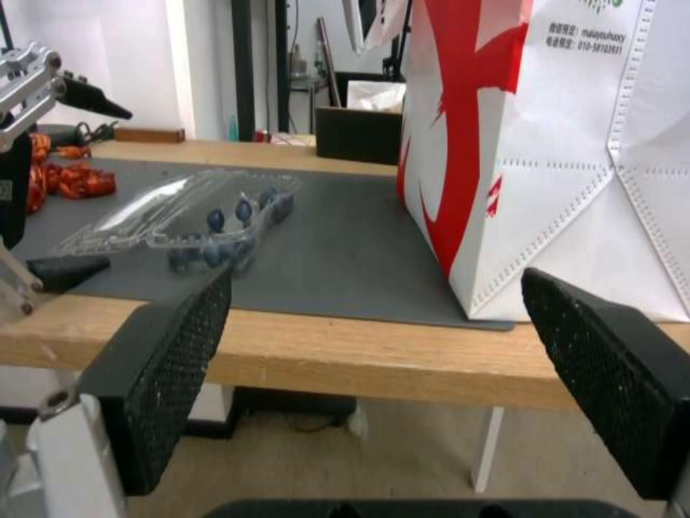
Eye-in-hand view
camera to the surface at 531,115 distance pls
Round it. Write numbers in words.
nine inches

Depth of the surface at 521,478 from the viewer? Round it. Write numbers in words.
forty-four inches

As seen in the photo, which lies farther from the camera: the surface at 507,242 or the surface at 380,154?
the surface at 380,154

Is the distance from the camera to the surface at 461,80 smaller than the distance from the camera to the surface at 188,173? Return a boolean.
true

